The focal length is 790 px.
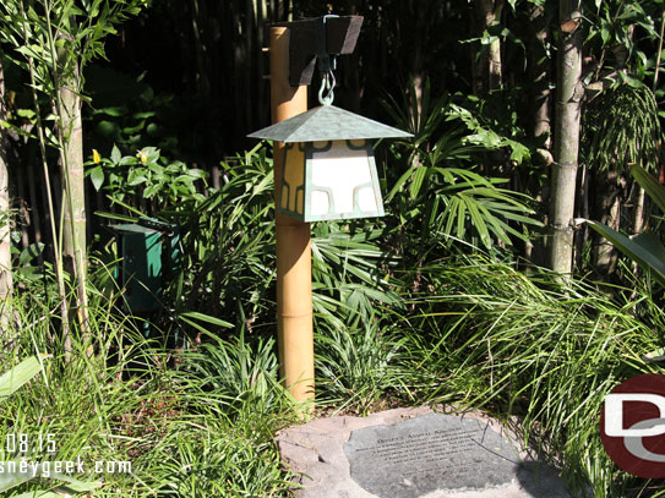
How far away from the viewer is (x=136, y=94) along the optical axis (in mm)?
5655

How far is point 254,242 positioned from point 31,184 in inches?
65.4

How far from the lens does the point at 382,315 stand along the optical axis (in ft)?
13.2

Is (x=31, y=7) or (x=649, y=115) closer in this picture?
(x=31, y=7)

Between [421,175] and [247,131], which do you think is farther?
[247,131]

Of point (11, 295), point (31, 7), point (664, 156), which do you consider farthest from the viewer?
point (664, 156)

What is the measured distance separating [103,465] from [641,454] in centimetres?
207

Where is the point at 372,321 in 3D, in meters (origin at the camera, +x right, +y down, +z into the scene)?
(0.20, 0.36, 3.99)

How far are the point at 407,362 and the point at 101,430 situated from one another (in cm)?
147

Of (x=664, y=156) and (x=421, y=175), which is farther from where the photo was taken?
(x=664, y=156)

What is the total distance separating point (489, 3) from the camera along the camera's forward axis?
14.7 feet

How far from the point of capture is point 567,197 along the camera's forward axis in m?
4.12

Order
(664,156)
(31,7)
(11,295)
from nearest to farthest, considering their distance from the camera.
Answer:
(31,7), (11,295), (664,156)

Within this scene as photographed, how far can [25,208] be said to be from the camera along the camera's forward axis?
15.4 ft

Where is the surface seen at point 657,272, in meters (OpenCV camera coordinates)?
(1.42, 0.10, 3.46)

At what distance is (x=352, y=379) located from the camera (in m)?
3.69

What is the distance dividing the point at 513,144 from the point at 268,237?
1.36 metres

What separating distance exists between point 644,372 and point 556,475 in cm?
57

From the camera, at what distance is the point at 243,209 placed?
156 inches

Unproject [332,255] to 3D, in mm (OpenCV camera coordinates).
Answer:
(0, 31, 3988)

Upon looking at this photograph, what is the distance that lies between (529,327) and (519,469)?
66cm

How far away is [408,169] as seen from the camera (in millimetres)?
4383

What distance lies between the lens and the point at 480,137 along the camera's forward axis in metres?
3.98
